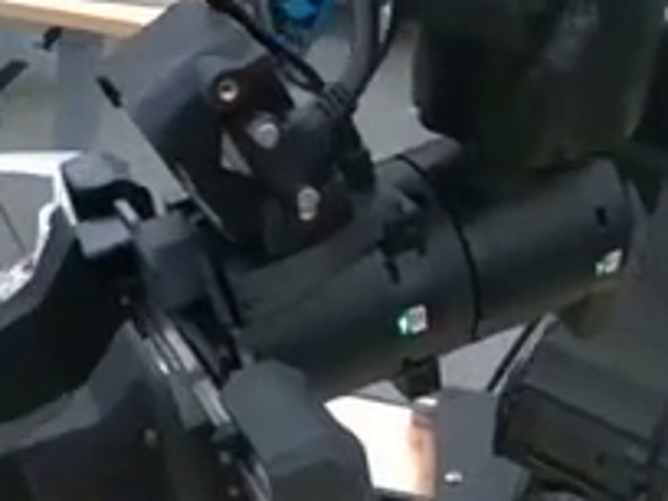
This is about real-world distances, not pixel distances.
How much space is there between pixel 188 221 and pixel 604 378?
0.276 metres

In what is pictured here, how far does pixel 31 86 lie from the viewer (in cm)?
340.2

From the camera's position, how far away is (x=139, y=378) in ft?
0.758

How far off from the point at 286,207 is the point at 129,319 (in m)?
0.073

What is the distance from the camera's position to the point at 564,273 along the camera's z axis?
0.291 metres

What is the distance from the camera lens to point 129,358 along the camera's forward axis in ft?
0.777

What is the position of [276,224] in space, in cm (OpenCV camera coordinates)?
(-1.4, -0.6, 25.3)

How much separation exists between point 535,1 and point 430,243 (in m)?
0.065

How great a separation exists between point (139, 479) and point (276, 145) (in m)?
0.083

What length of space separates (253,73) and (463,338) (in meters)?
0.097

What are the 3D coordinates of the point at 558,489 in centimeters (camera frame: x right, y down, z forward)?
(10.8, 11.9, 53.9)

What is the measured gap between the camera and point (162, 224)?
0.288 metres

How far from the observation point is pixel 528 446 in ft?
1.730

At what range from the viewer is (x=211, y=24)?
0.835 ft

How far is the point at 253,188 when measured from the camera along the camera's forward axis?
0.246 meters

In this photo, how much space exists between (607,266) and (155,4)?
4.971 feet

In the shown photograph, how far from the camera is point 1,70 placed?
11.146 ft

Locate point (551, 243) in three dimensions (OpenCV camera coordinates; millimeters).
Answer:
(54, -1, 287)
